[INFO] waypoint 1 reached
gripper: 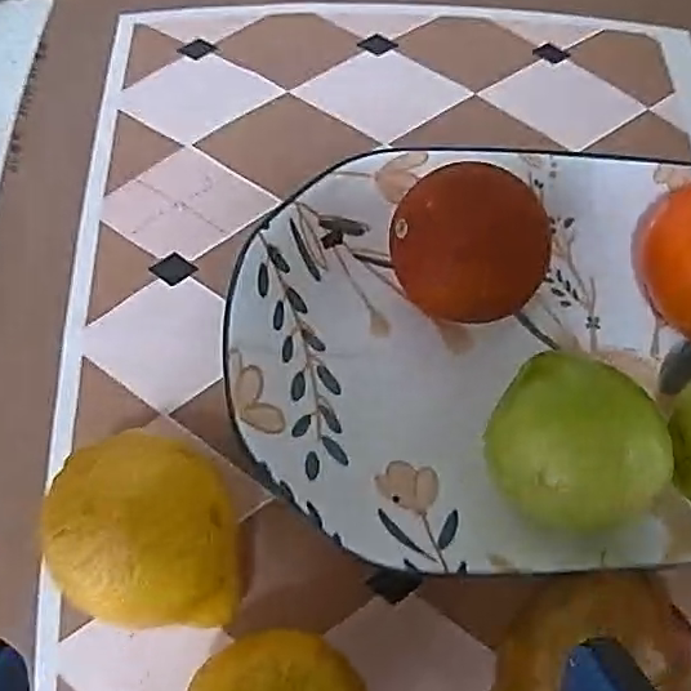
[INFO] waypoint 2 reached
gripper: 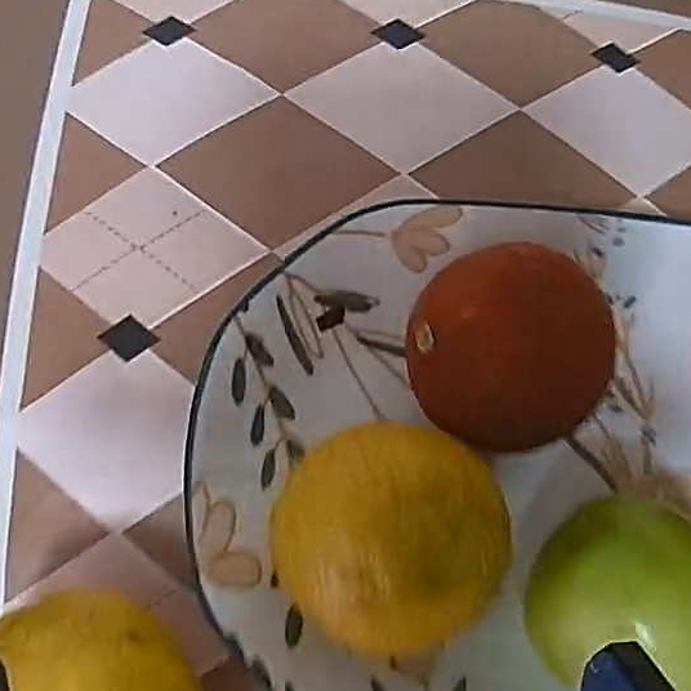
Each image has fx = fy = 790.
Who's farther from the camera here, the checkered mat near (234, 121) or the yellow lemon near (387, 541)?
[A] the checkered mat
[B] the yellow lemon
[A]
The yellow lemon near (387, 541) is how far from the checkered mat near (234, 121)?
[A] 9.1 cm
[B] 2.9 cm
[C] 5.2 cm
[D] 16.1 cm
[D]
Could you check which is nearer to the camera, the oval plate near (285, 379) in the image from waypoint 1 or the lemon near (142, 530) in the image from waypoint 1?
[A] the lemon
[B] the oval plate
[A]
